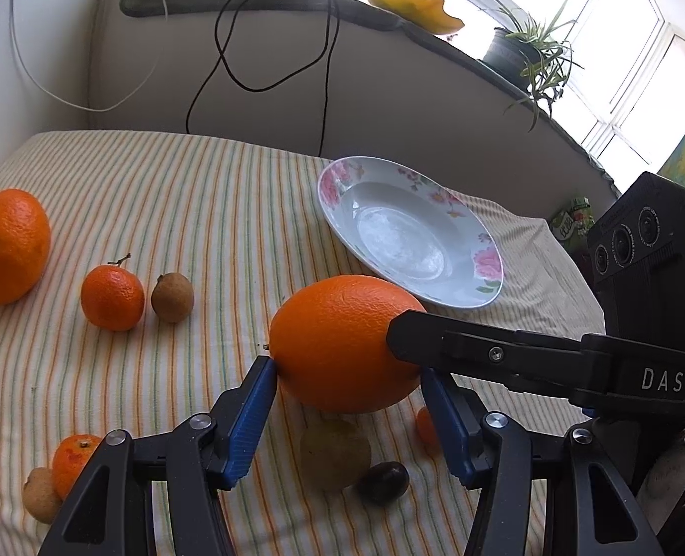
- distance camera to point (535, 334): 0.080 m.
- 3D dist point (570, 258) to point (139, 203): 0.604 m.
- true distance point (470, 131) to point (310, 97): 0.319 m.
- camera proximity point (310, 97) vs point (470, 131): Point (310, 97).
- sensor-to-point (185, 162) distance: 0.235 m.
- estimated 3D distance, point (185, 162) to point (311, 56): 0.278 m.
